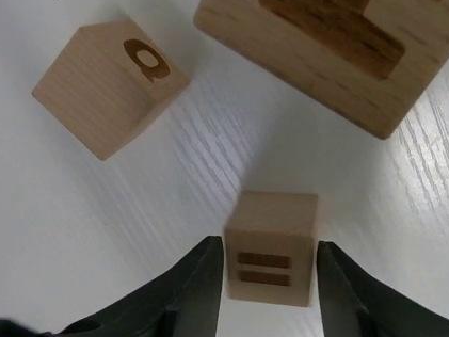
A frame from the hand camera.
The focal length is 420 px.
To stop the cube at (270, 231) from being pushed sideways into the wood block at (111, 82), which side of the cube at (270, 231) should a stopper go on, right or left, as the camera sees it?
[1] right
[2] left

2

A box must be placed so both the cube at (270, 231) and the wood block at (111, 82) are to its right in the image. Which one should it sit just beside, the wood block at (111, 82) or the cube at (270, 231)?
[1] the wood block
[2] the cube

1

